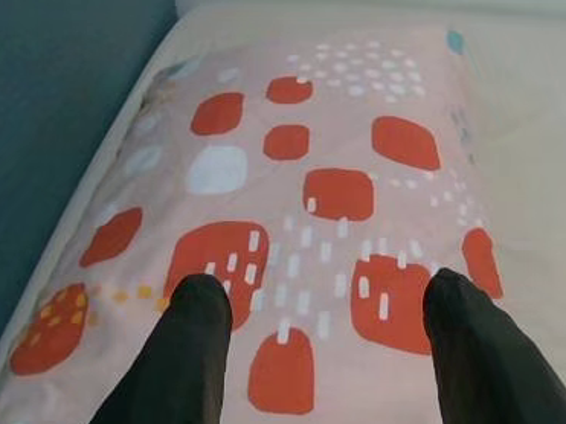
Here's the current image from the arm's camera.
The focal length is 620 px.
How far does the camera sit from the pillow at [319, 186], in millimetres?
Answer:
443 millimetres.
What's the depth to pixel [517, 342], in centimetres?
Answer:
8.2 centimetres.
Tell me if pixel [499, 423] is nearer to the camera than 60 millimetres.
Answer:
No.
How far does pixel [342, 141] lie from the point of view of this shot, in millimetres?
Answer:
483 millimetres.
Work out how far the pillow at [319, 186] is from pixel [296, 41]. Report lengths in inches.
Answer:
8.7 inches.
